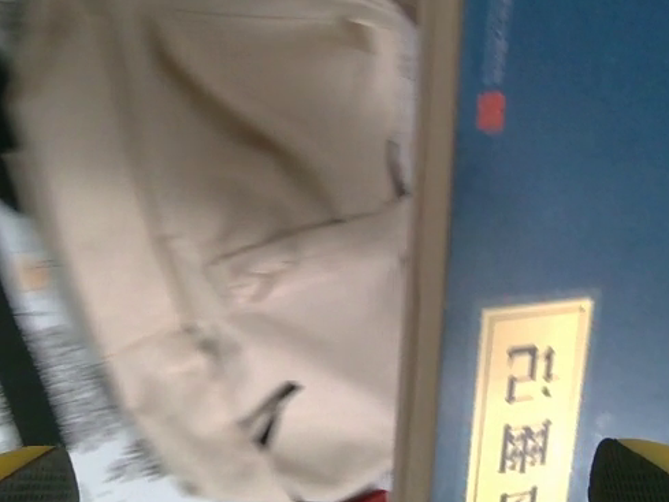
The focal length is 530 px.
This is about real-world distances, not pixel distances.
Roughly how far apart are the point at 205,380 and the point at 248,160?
0.444 feet

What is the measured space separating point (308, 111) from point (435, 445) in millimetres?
289

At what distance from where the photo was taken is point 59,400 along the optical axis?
26.2cm

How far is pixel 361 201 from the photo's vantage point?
1.405 ft

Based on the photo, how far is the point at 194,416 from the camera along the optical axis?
298mm

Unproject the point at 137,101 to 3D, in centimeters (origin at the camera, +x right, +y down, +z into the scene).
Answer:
(-10.0, -7.6, 27.1)

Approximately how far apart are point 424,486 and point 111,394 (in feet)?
0.722

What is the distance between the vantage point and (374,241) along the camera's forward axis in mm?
459

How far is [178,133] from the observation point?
29.5 cm

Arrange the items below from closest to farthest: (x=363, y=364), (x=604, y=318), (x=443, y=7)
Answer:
(x=443, y=7)
(x=604, y=318)
(x=363, y=364)

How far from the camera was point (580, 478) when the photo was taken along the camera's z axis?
5.22 inches

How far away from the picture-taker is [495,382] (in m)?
0.119

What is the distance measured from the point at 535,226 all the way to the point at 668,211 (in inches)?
1.50

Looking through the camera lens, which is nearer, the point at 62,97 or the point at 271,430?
the point at 62,97

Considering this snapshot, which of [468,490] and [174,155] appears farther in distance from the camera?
[174,155]

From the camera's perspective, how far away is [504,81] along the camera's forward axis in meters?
0.106

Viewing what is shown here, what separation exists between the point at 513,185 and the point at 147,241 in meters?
0.220

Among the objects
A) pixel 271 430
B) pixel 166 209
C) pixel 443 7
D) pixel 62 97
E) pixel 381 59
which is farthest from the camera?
pixel 381 59

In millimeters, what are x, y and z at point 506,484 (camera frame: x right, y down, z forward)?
(41, 56, 125)

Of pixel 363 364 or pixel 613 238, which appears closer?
pixel 613 238

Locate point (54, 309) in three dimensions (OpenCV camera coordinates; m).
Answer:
(-0.143, 0.030, 0.266)

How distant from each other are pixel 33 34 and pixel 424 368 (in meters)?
0.240

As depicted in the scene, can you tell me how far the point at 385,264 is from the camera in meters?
0.483
